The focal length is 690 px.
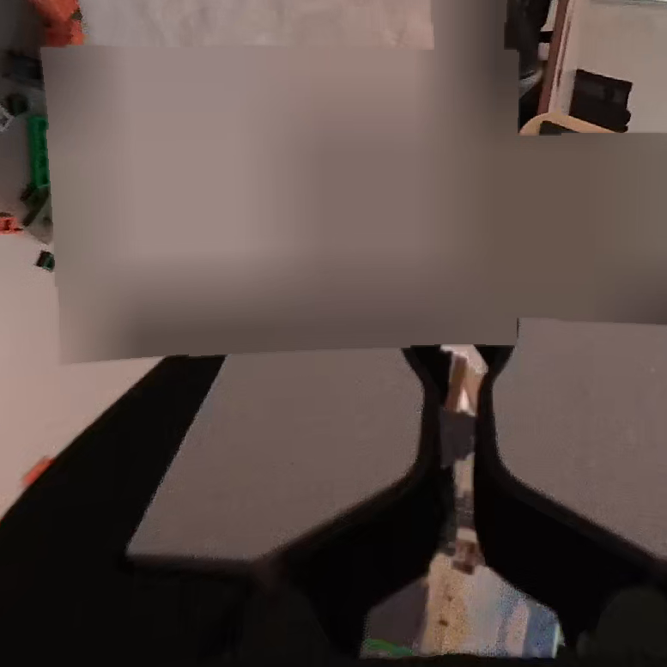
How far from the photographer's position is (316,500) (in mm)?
73

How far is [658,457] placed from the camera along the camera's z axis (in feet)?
0.23

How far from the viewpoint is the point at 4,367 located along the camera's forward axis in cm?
35.1

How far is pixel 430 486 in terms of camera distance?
7.5 cm

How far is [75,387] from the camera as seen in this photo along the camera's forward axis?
1.304 ft
